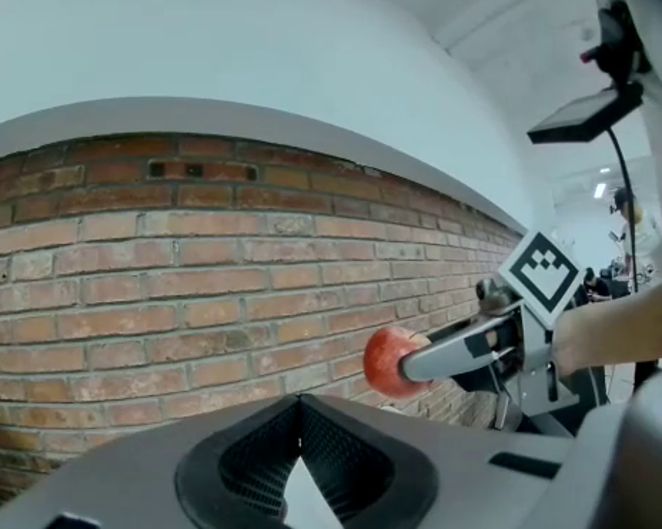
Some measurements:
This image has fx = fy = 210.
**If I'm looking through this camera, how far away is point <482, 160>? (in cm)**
95 cm

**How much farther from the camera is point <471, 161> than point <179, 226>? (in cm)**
49 cm

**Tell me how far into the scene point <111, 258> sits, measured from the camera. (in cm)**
27 cm

